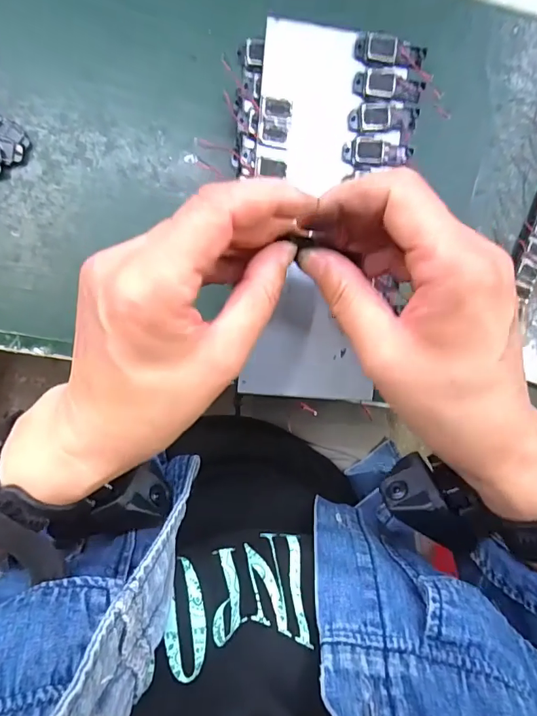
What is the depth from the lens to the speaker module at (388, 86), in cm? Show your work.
Opposite edges: (352, 82), (424, 88)
Physical size parallel to the image plane ≈ 4.0 cm
Apparent size = √((424 - 352)² + (88 - 82)²) = 72 px
Focal length ≈ 460 px
Distance from the camera = focal length · physical size / apparent size = 460 · 4.0 / 72 = 25.6 cm
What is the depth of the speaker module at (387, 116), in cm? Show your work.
Opposite edges: (347, 119), (418, 115)
Physical size parallel to the image plane ≈ 4.0 cm
Apparent size = √((418 - 347)² + (119 - 115)²) = 71 px
Distance from the camera = focal length · physical size / apparent size = 460 · 4.0 / 71 = 25.9 cm
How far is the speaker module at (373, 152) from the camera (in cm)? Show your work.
Opposite edges: (342, 150), (412, 154)
Physical size parallel to the image plane ≈ 4.0 cm
Apparent size = √((412 - 342)² + (154 - 150)²) = 70 px
Distance from the camera = focal length · physical size / apparent size = 460 · 4.0 / 70 = 26.3 cm
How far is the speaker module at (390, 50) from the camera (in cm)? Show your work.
Opposite edges: (354, 48), (426, 53)
Physical size parallel to the image plane ≈ 4.0 cm
Apparent size = √((426 - 354)² + (53 - 48)²) = 72 px
Distance from the camera = focal length · physical size / apparent size = 460 · 4.0 / 72 = 25.6 cm
